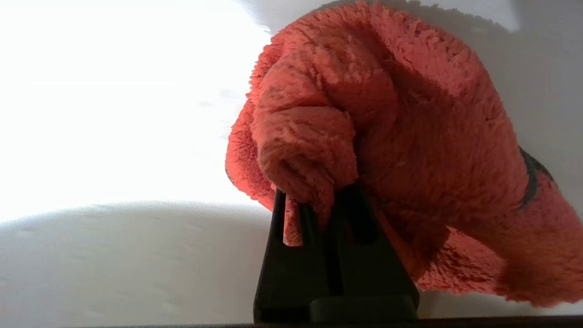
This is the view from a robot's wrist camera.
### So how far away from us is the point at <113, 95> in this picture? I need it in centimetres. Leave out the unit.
16.0

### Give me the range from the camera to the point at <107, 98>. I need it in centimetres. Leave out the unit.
16.1

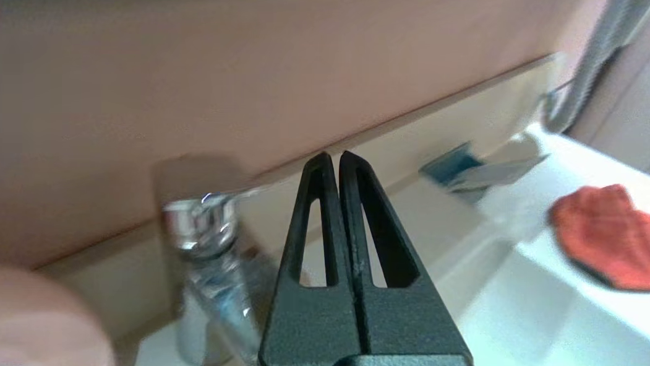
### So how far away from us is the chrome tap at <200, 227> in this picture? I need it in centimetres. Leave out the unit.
19.3

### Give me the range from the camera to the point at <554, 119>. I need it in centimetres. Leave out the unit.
58.8

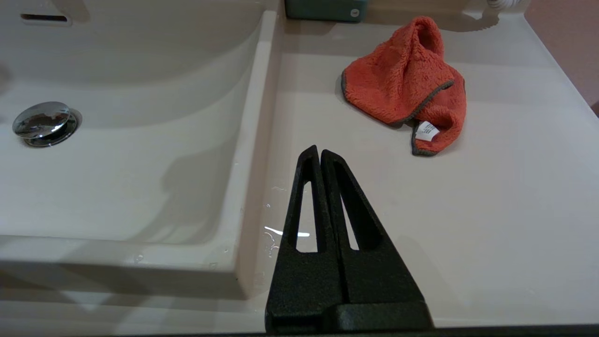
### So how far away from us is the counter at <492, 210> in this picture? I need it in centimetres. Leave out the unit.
26.0

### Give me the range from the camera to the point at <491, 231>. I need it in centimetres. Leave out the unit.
25.0

